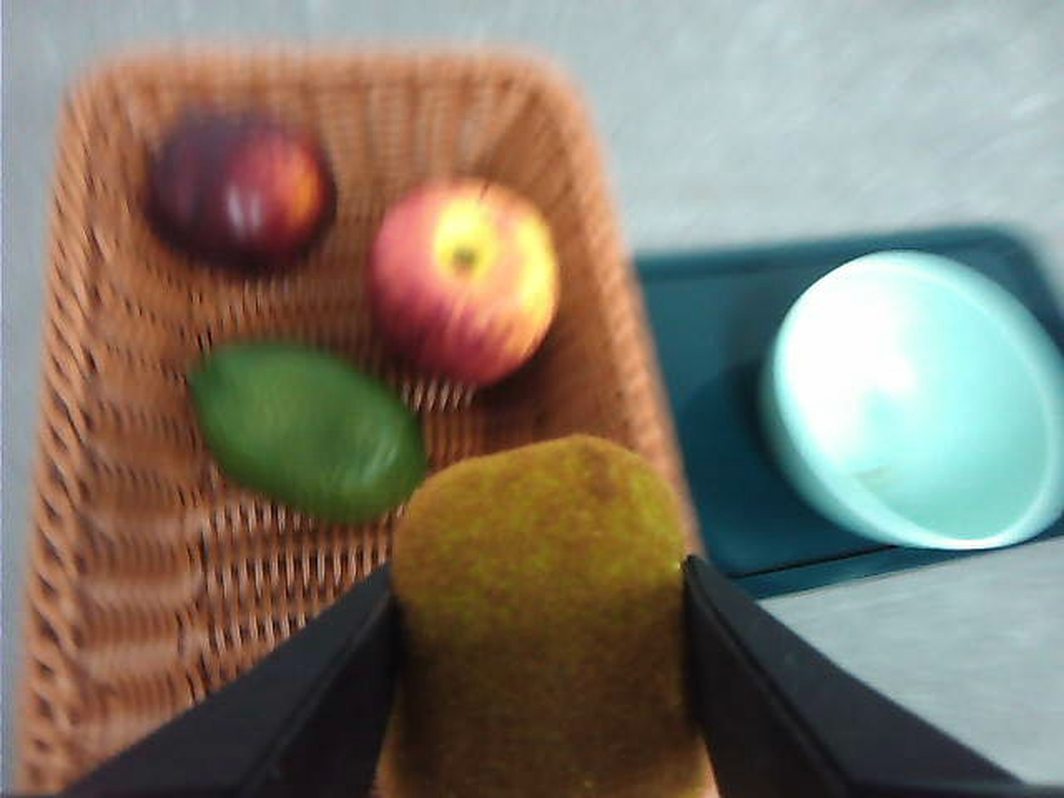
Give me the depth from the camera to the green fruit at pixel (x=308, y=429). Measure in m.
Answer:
0.25 m.
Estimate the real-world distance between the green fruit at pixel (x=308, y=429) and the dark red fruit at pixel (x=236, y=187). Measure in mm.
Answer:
92 mm.
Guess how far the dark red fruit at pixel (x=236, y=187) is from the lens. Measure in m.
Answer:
0.27 m.
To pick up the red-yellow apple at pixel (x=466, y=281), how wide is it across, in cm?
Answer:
7 cm.
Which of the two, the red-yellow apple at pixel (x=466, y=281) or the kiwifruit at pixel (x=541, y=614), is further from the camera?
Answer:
The red-yellow apple.
